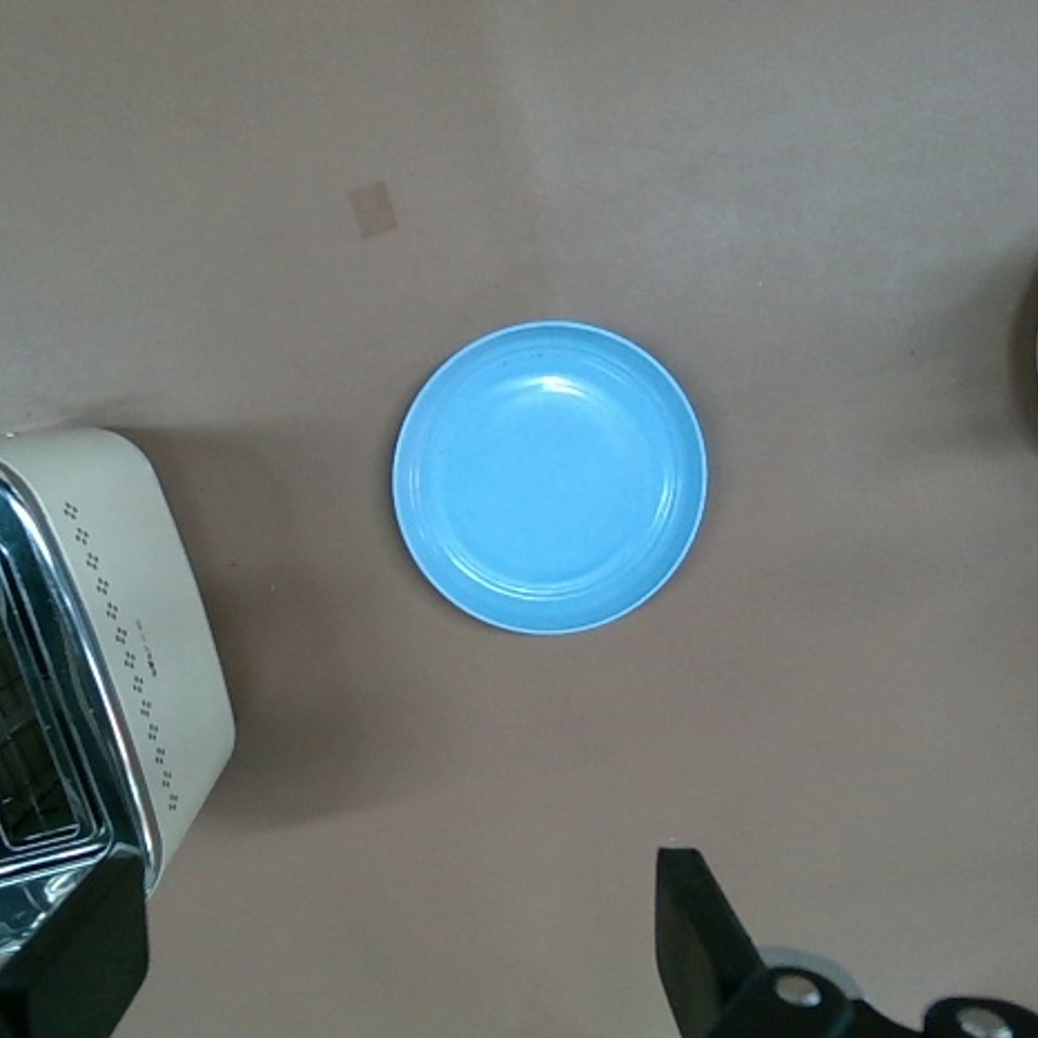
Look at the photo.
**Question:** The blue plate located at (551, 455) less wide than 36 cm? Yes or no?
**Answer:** Yes.

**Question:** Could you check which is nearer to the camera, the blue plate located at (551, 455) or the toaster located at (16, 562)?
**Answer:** toaster

